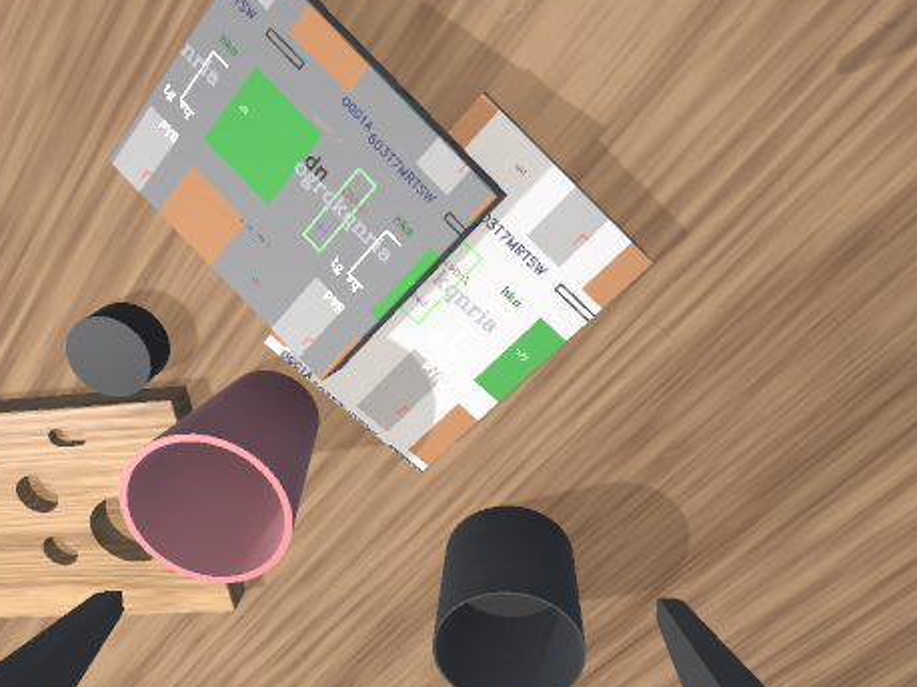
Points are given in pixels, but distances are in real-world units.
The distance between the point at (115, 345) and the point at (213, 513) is 0.08 m.
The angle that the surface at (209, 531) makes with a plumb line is 8 deg.
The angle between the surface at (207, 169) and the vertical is 77 deg.
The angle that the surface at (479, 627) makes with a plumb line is 0 deg.
